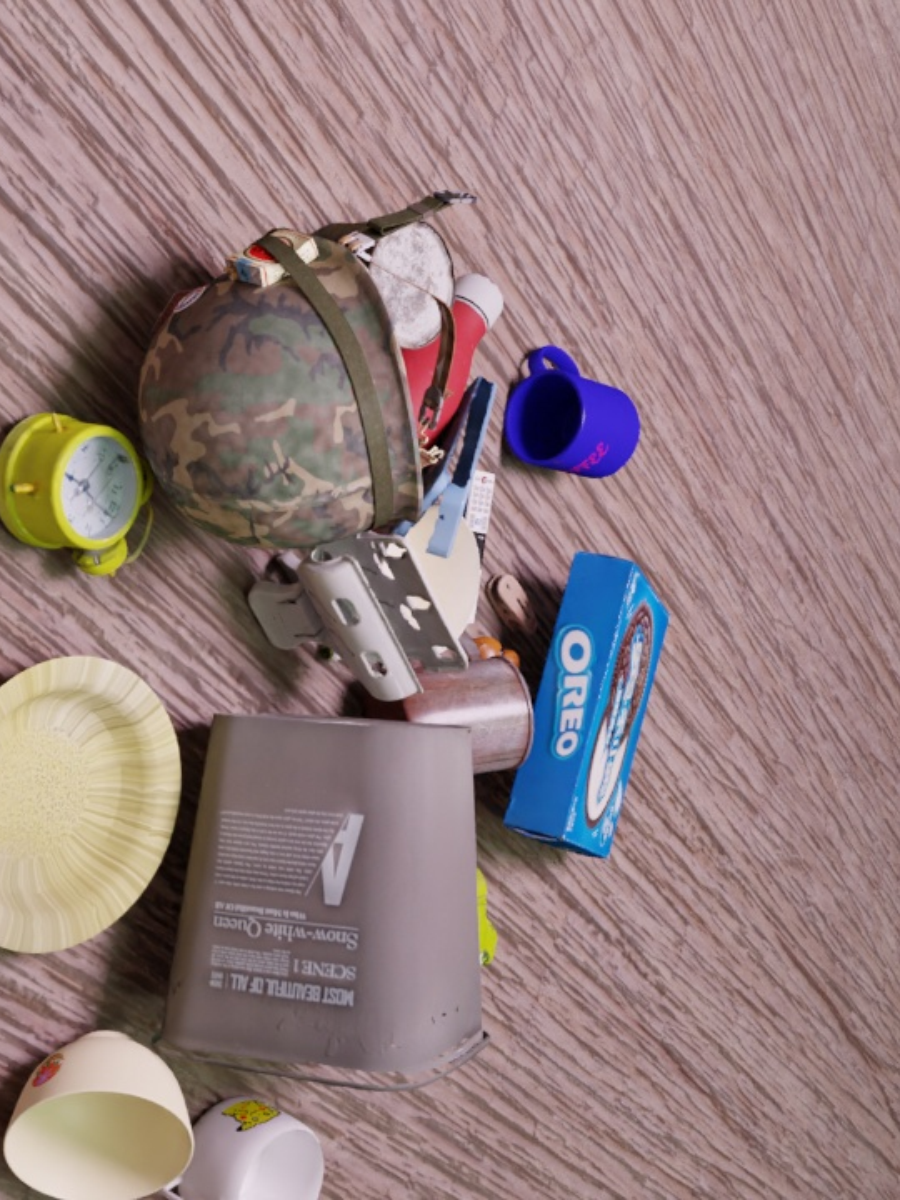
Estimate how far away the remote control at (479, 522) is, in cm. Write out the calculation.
Edge pixels: (492, 472), (482, 562)
Physical size across the view ≈ 7.4 cm
Size in pixels = sqrt((492 - 482)^2 + (562 - 472)^2) = 91 px
Focal length ≈ 1530 px
Distance = focal length * physical size / size in pixels = 1530 * 7.4 / 91 = 124.4 cm
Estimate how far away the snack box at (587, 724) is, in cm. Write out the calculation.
Edge pixels: (625, 559), (552, 844)
Physical size across the view ≈ 25.3 cm
Size in pixels = sqrt((625 - 552)^2 + (844 - 559)^2) = 294 px
Distance = focal length * physical size / size in pixels = 1530 * 25.3 / 294 = 131.7 cm
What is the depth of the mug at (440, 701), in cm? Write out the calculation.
Edge pixels: (364, 705), (532, 705)
Physical size across the view ≈ 12.8 cm
Size in pixels = 532 - 364 = 168 px
Distance = focal length * physical size / size in pixels = 1530 * 12.8 / 168 = 116.6 cm
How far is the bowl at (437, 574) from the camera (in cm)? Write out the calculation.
Edge pixels: (421, 517), (477, 620)
Physical size across the view ≈ 8.9 cm
Size in pixels = sqrt((477 - 421)^2 + (620 - 517)^2) = 117 px
Distance = focal length * physical size / size in pixels = 1530 * 8.9 / 117 = 116.4 cm
